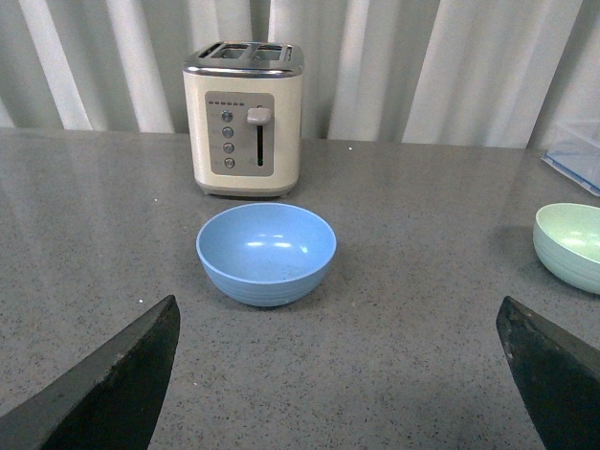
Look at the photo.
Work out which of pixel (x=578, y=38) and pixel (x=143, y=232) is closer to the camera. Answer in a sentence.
Between pixel (x=578, y=38) and pixel (x=143, y=232), the one more in the foreground is pixel (x=143, y=232).
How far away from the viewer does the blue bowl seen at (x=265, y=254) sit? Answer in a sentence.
The distance between the lens and the blue bowl seen at (x=265, y=254) is 0.429 m.
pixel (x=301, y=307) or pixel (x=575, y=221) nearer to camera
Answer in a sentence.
Depth-wise, of pixel (x=301, y=307) and pixel (x=575, y=221), the nearer is pixel (x=301, y=307).
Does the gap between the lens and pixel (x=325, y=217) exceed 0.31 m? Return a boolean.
true
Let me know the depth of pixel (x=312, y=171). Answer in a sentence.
Pixel (x=312, y=171) appears at a camera distance of 0.650 m.
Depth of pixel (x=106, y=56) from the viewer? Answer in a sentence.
Pixel (x=106, y=56) is at a depth of 0.720 m.
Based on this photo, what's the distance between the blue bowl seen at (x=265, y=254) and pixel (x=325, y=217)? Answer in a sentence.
Going straight from the blue bowl seen at (x=265, y=254) to pixel (x=325, y=217) covers 0.122 m.
